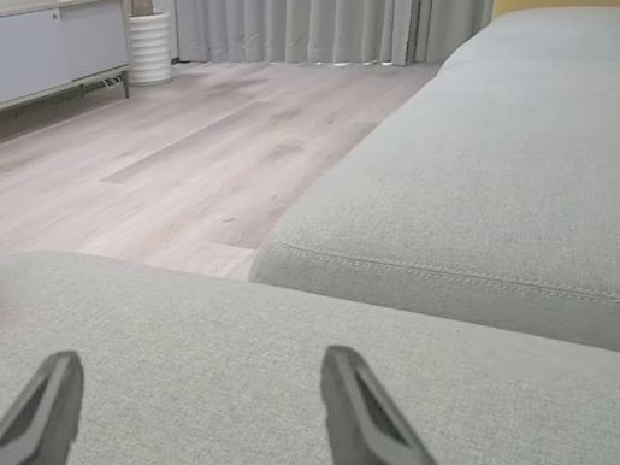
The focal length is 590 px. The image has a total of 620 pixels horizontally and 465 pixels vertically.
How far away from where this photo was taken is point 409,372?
14.75 inches

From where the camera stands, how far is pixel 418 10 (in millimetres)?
3690

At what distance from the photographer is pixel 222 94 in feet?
10.35

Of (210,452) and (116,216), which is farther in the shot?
(116,216)

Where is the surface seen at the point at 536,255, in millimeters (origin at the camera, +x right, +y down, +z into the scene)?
(207, 25, 603)

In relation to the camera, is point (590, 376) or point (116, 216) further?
point (116, 216)

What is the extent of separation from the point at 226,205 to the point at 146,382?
137.6 cm

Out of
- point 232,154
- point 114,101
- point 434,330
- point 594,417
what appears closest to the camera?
point 594,417

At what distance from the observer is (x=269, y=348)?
39.6 cm

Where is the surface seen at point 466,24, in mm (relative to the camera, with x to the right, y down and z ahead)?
(826, -1117, 3647)

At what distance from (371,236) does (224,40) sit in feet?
12.41

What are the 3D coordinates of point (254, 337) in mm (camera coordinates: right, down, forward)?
(-38, 73, 409)

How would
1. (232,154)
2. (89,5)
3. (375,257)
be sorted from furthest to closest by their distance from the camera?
(89,5) > (232,154) > (375,257)

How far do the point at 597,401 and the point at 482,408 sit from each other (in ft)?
0.21

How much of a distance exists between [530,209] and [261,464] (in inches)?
18.35

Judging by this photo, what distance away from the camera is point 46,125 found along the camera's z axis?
269.5 centimetres

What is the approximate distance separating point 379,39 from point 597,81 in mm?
2698

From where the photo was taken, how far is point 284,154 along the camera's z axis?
2.14 metres

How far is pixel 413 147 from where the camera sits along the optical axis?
2.862ft

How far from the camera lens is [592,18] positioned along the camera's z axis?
2.10 meters

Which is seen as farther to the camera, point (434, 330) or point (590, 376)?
point (434, 330)

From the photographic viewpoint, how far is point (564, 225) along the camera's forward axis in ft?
2.08

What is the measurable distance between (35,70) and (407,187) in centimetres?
236.1
